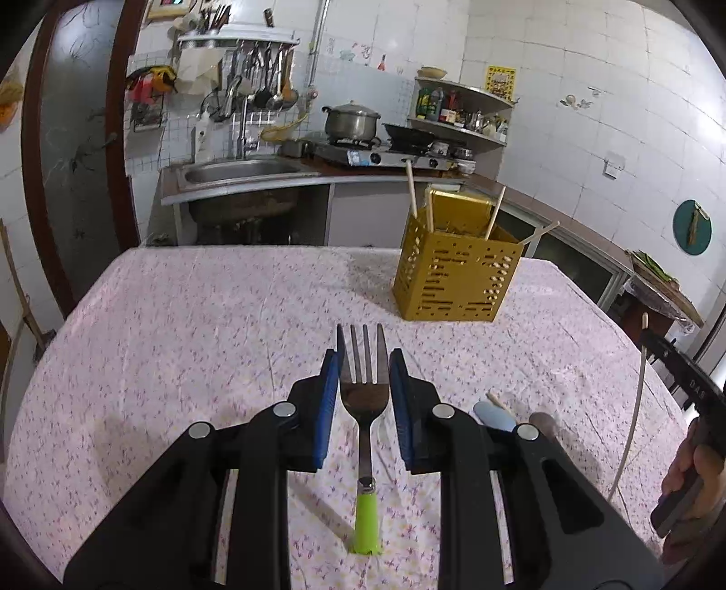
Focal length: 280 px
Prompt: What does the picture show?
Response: A gripper holds a fork with a green handle end over a table with a floral cloth, with a yellow basket and a kitchen counter behind it.

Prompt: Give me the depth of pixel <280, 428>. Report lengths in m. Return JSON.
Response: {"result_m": 0.07}

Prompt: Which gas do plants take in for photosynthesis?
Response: Carbon dioxide

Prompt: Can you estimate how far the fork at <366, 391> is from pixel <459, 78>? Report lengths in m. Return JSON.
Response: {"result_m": 2.57}

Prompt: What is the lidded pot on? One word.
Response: Stove

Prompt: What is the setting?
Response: It is a kitchen with white tiled walls.

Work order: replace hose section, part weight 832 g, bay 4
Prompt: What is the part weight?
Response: 832 g

